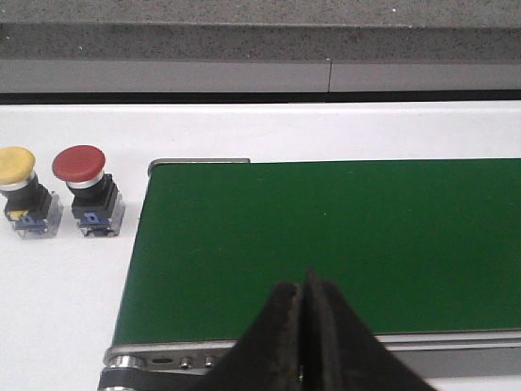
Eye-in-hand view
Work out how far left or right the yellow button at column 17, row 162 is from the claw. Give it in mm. Left by 210 millimetres.
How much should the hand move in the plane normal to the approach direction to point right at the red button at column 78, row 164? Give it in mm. Left by 165 millimetres; down by 22 millimetres.
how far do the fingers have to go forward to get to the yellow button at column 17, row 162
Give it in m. Around 0.247 metres.
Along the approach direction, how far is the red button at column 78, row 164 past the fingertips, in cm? Around 24.6 centimetres.
